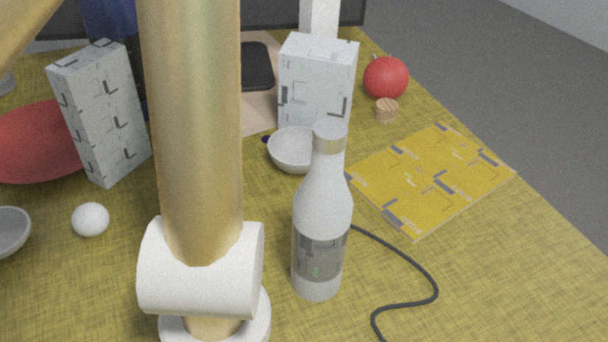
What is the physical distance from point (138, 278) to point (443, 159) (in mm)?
485

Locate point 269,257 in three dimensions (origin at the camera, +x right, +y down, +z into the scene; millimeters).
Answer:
(-43, 107, 571)

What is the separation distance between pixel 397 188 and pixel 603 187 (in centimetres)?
148.7

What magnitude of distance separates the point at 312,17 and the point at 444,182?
1.016ft

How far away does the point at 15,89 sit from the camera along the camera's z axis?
0.803m

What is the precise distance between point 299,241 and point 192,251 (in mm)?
127

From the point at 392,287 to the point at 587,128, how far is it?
1885 millimetres

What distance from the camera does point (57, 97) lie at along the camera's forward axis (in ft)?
1.815

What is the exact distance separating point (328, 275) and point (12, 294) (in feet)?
1.167

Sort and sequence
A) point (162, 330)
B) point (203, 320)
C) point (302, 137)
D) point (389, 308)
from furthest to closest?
point (302, 137)
point (389, 308)
point (162, 330)
point (203, 320)

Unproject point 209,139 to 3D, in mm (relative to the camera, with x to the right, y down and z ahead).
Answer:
(-67, -22, 325)

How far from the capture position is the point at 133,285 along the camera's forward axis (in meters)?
0.536

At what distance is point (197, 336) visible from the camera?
45.0 centimetres

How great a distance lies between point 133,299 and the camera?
52.3 cm

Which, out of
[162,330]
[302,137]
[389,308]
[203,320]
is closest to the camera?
[203,320]

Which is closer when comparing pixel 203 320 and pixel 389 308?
pixel 203 320

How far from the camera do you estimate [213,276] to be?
378 millimetres

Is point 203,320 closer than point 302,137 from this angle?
Yes

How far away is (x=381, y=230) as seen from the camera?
23.91 inches

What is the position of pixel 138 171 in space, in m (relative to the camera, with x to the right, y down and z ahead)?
(-0.241, 0.000, 0.671)

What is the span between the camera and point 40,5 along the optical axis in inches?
7.89

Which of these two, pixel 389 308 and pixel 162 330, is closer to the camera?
pixel 162 330

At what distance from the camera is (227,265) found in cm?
38.0
